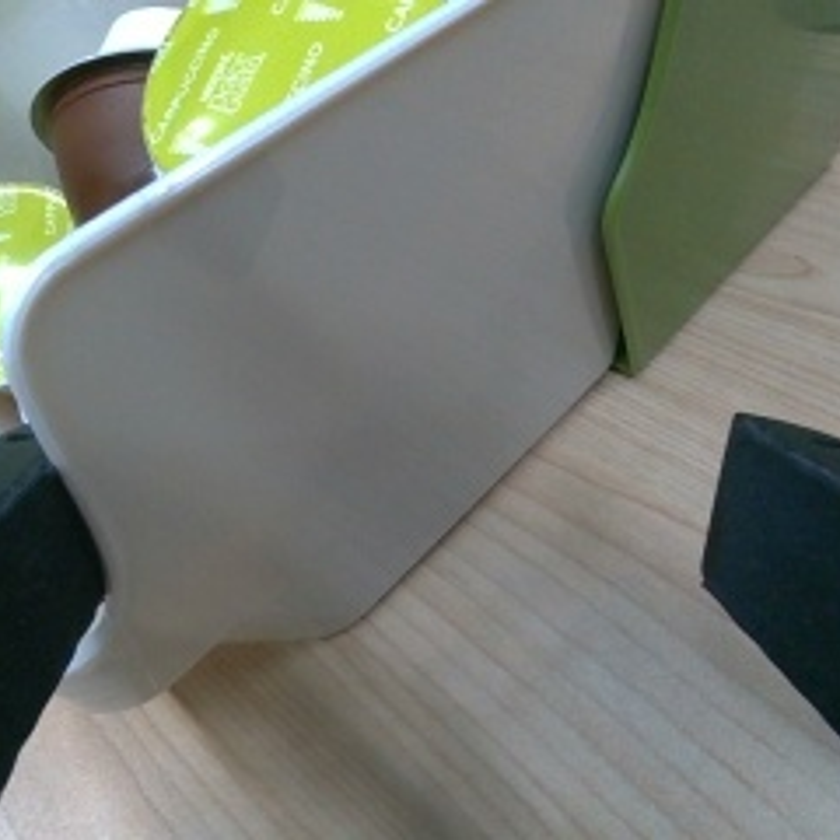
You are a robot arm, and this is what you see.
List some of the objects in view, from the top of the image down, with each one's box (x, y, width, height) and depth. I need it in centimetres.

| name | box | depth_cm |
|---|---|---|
| coffee capsule | [144, 0, 300, 172] | 12.0 |
| coffee capsule | [32, 7, 146, 217] | 14.1 |

